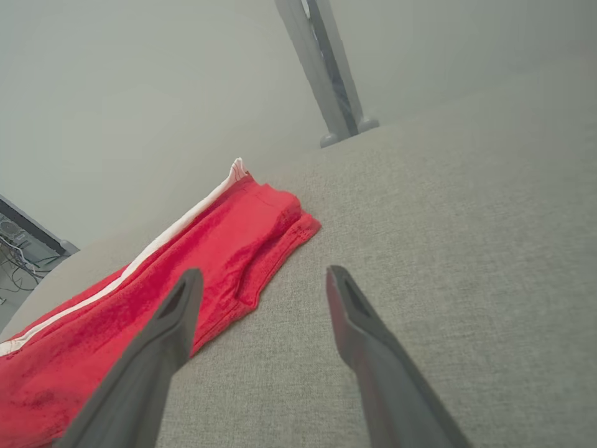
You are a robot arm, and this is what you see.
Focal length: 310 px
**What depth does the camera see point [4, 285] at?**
The camera is 122.5 centimetres from point [4, 285].

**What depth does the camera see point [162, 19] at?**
The camera is 45.8 centimetres from point [162, 19].

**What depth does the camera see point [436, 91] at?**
The camera is 53.0 centimetres from point [436, 91].

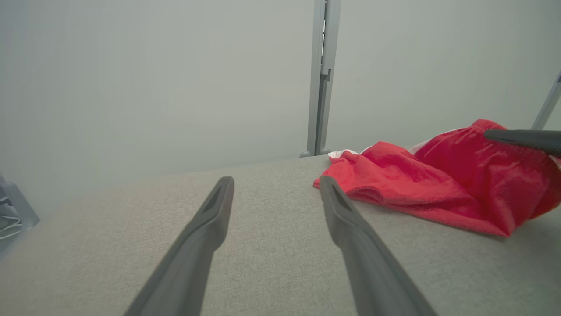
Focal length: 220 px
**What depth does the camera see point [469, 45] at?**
The camera is 64.2 centimetres from point [469, 45].

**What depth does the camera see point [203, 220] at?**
The camera is 7.4 centimetres from point [203, 220].

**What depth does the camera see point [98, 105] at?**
The camera is 51.2 centimetres from point [98, 105].

